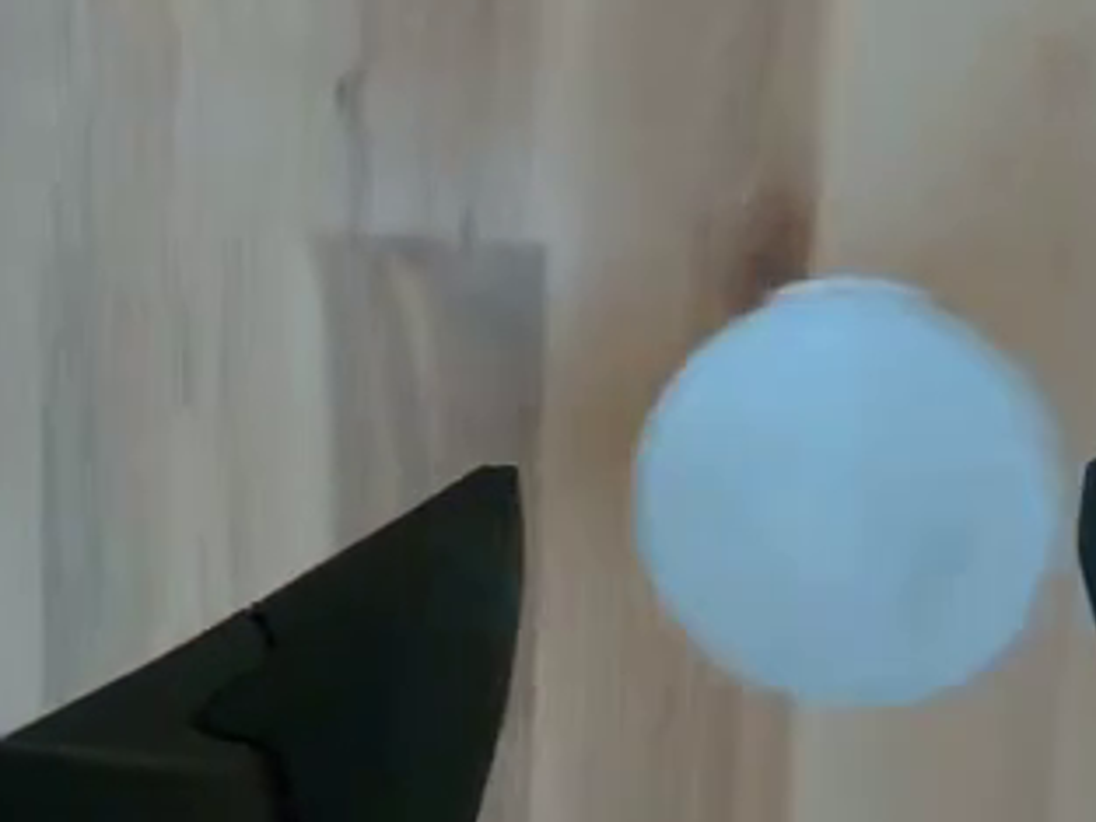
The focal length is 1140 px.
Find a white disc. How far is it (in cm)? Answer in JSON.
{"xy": [852, 512], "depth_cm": 12.0}
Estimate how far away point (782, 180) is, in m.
0.19
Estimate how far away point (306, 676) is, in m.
0.07
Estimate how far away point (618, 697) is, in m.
0.19
